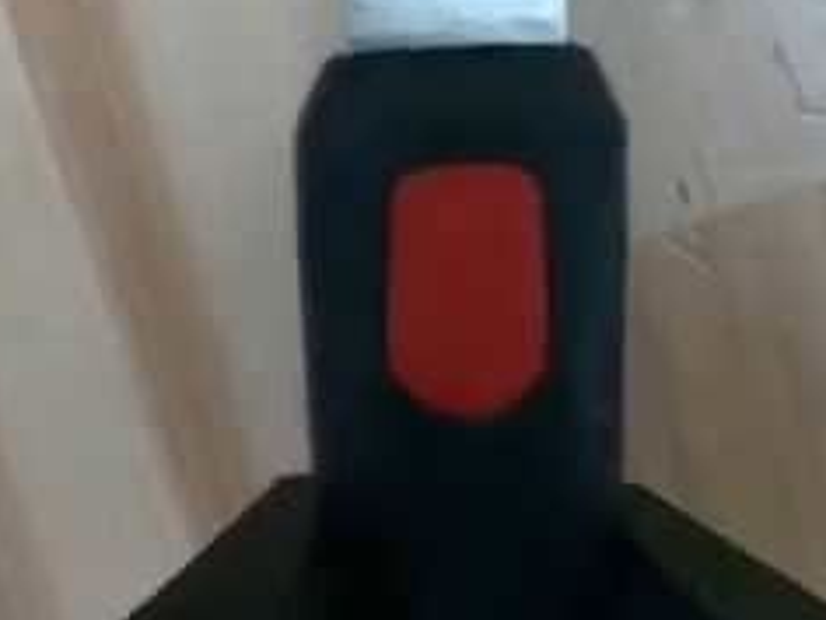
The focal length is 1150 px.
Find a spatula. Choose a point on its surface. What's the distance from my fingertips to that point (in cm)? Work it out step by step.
Where the fingertips would meet: pixel (465, 530), depth ≈ 10.9 cm
Spatula: pixel (460, 366), depth ≈ 8.8 cm
Forward = object depth - fingertip depth = 8.8 - 10.9 = -2.1 cm
Right of the fingertips ≈ -0.2 cm
Down from the fingertips ≈ -1.6 cm
Distance = √(forward² + right² + down²) = √((-2.1)² + (-0.2)² + (-1.6)²) = 2.6 cm
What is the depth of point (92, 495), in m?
0.117
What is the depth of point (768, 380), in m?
0.107
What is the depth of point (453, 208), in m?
0.086
